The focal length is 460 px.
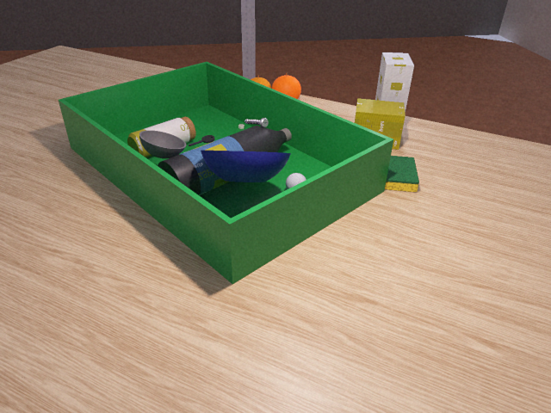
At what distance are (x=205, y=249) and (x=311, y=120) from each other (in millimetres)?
418

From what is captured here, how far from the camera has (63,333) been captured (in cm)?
64.8

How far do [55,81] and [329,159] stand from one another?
93.7cm

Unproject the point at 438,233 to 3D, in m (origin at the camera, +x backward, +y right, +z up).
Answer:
(-0.847, 0.298, -0.049)

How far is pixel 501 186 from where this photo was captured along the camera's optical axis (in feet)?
3.22

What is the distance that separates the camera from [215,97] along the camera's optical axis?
4.130ft

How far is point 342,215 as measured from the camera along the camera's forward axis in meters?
0.88

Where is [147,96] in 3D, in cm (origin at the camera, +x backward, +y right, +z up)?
(-115.3, -31.8, 27.3)

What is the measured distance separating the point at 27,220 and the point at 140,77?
0.76 metres

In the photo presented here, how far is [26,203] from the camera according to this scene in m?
0.90

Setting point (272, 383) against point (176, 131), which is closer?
point (272, 383)

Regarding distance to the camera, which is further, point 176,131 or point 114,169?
point 176,131

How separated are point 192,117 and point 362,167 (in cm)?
55.8

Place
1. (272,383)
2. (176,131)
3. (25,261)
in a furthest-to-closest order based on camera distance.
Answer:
(176,131)
(25,261)
(272,383)

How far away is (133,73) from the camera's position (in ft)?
4.92

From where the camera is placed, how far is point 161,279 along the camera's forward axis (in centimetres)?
73.8

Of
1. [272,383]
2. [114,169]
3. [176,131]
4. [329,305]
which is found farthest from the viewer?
[176,131]

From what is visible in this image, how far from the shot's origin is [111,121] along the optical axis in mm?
1115

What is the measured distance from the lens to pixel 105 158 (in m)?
0.94

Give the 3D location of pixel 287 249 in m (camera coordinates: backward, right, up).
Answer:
(-0.797, 0.020, -0.075)

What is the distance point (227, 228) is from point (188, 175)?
0.23 m

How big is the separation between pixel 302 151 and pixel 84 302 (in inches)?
23.12
